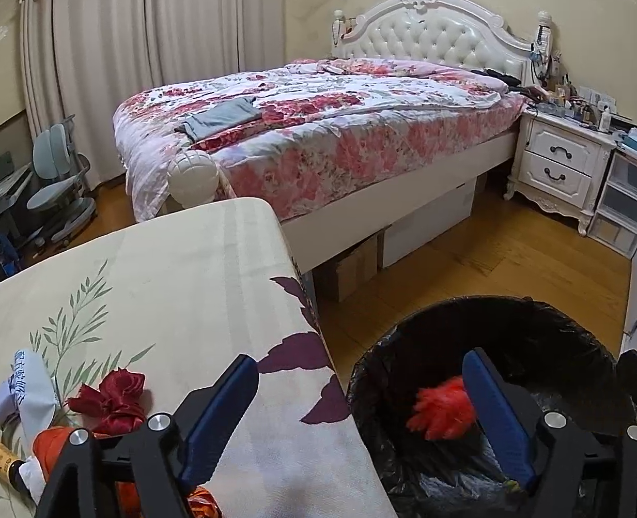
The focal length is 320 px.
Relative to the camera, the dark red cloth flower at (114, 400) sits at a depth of 135 millimeters.
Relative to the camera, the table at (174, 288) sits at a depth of 232 millimeters.
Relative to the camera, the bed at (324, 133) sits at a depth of 668 millimeters.
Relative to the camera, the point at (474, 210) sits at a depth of 1496 millimeters.
